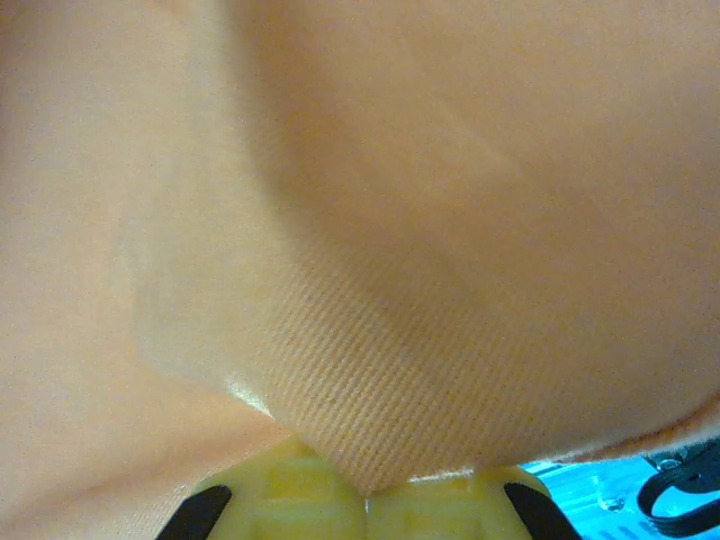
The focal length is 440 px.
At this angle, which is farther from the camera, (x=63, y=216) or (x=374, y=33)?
(x=63, y=216)

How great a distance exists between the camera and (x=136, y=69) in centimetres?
13.8

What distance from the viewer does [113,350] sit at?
168 mm

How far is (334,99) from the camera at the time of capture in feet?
0.411

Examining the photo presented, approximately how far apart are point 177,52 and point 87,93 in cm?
3.7

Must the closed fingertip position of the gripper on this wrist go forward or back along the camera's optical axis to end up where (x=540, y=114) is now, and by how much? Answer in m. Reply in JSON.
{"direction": "forward", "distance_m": 0.024}

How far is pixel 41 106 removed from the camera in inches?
5.63

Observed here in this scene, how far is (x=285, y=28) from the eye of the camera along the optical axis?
123mm

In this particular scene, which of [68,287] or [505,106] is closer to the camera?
[505,106]

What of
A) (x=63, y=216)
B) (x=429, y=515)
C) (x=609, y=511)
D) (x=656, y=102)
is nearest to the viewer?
(x=429, y=515)

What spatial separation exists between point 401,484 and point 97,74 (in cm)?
15.1

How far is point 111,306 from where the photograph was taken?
0.165 meters

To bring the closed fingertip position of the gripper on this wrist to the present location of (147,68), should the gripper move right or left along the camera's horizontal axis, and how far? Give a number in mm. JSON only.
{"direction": "left", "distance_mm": 68}

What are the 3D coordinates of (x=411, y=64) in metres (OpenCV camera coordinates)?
(0.014, -0.057, 0.121)

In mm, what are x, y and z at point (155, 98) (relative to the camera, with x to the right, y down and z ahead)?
(-66, -55, 140)

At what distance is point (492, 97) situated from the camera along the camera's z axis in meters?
0.119

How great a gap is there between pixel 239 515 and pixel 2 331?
0.522ft

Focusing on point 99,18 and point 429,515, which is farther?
point 99,18

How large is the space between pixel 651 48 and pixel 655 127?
1.9 cm

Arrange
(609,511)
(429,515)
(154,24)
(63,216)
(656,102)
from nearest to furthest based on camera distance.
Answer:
(429,515) → (656,102) → (154,24) → (63,216) → (609,511)

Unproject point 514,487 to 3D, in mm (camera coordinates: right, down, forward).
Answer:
(22, 31, 62)

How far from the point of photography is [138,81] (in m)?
0.140

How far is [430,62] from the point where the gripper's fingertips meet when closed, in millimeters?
98

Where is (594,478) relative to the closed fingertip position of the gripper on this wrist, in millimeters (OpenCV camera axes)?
(112, 65, 117)

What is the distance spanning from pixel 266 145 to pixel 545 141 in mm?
76

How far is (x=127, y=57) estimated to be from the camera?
0.449 ft

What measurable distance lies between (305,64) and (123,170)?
2.97 inches
